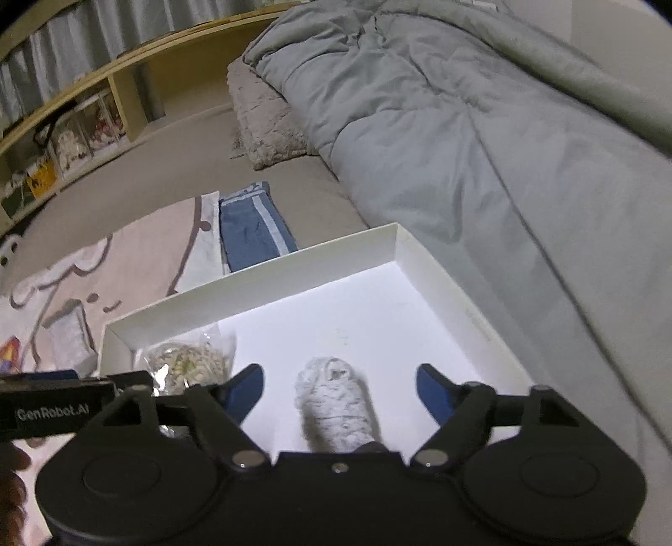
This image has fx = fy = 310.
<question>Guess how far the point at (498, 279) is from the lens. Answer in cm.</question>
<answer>Depth: 23.5 centimeters.</answer>
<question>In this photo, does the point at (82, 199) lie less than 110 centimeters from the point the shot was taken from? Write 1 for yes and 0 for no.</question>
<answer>1</answer>
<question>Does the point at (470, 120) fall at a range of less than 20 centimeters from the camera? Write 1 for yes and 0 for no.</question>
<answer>0</answer>
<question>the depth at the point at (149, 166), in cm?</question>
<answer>I'd say 62.4 centimeters.</answer>
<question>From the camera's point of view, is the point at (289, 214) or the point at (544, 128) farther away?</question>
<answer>The farther one is the point at (289, 214).</answer>
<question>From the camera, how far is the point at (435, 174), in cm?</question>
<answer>28.5 centimeters from the camera.</answer>
